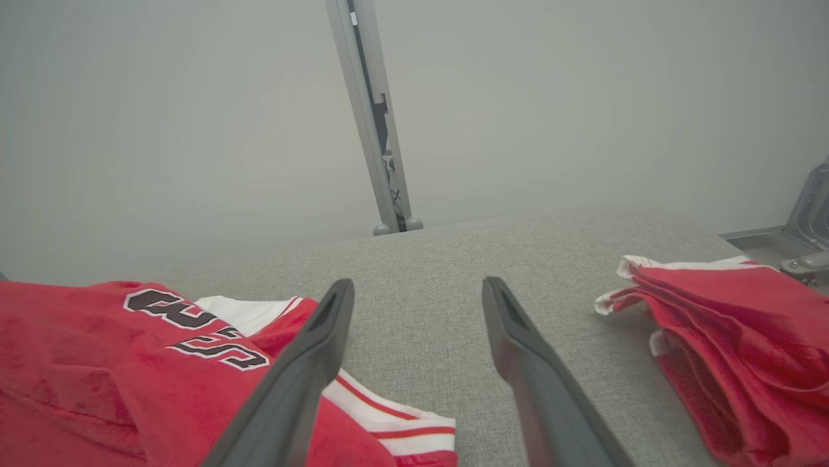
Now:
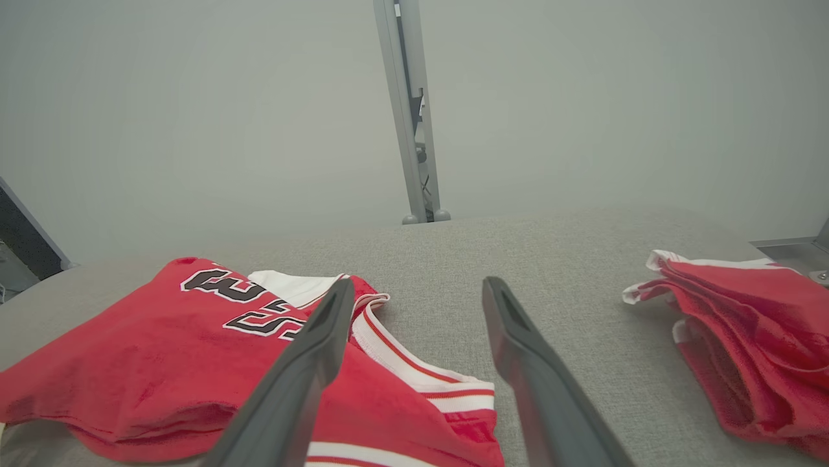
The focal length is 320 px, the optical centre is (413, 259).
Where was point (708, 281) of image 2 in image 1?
[683, 289]
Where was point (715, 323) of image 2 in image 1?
[695, 337]
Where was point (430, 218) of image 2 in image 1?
[402, 227]
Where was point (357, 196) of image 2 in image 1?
[324, 207]
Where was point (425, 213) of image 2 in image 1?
[396, 222]
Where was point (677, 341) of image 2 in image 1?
[655, 354]
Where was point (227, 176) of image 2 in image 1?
[184, 193]
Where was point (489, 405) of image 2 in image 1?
[449, 445]
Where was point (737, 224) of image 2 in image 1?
[706, 217]
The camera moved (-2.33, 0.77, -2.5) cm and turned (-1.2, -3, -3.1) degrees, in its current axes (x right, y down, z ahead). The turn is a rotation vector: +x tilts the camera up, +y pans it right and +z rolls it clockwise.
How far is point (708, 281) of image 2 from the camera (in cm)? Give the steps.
Match in image 1: (683, 289)
Lens distortion: too large to triangulate
Depth by eye ≈ 18.8 cm
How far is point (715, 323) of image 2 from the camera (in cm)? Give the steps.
Match in image 1: (695, 337)
Lens distortion: too large to triangulate
Depth by eye ≈ 17.6 cm
